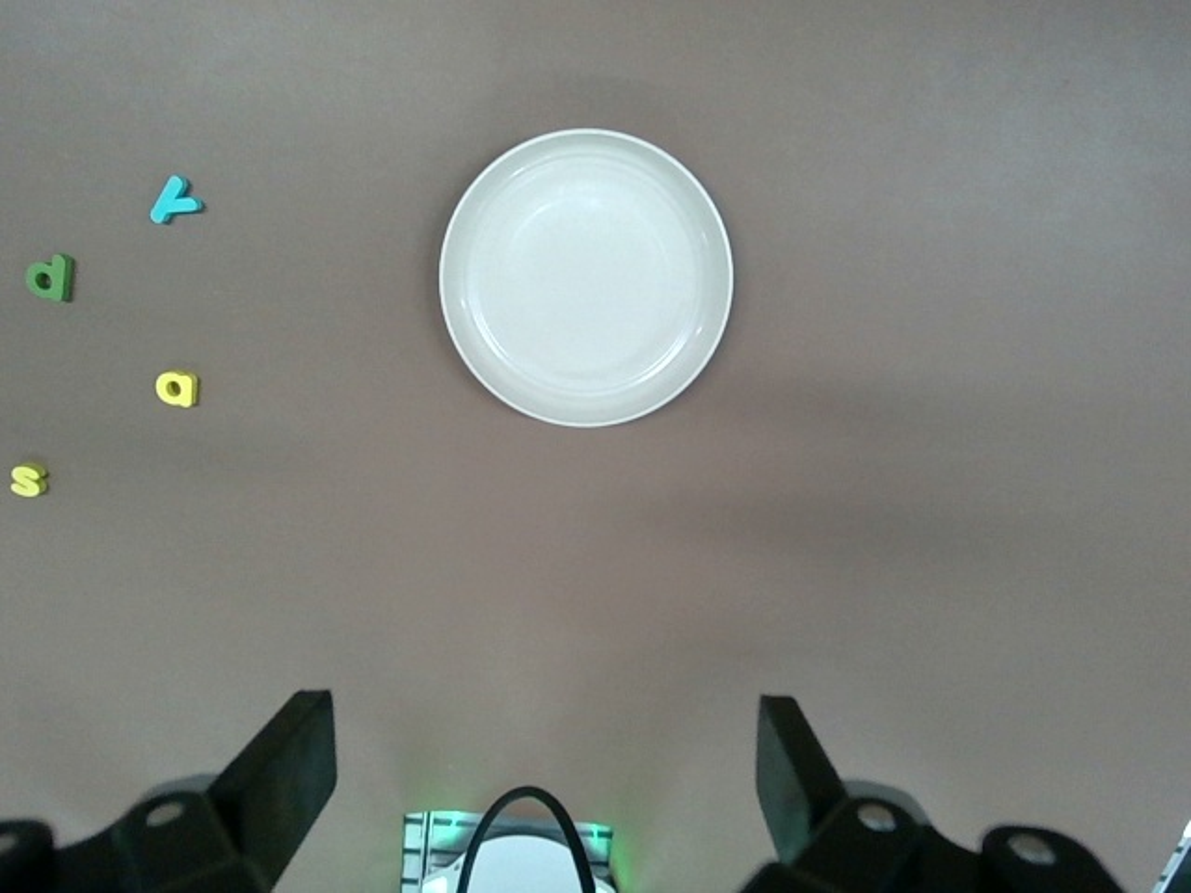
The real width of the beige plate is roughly 19.8 cm.
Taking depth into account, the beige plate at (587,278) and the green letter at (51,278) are 36.6 cm apart.
